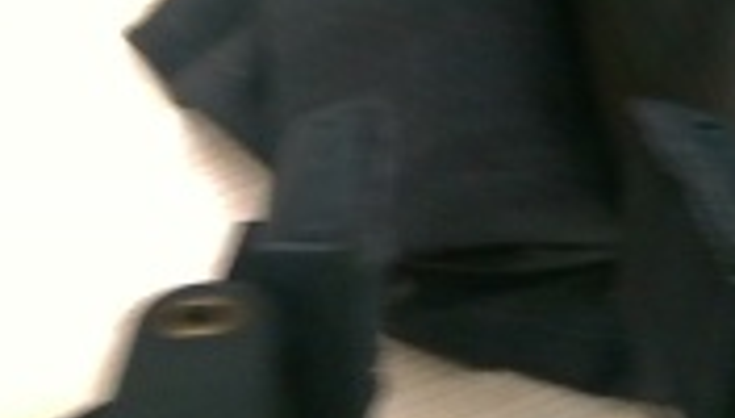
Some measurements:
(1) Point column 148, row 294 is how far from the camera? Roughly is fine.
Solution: 19 centimetres.
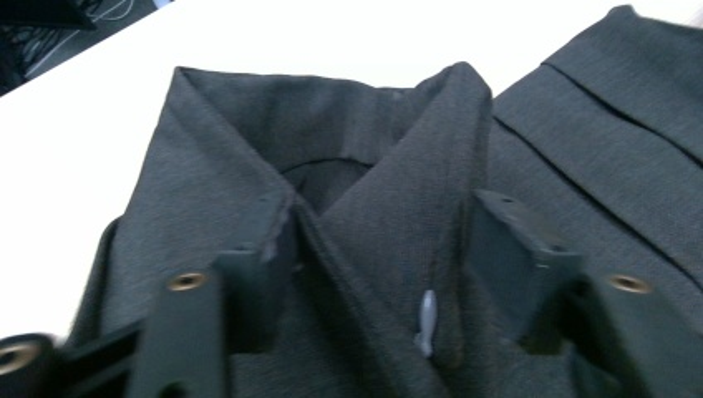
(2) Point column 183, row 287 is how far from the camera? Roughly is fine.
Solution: 7 centimetres.
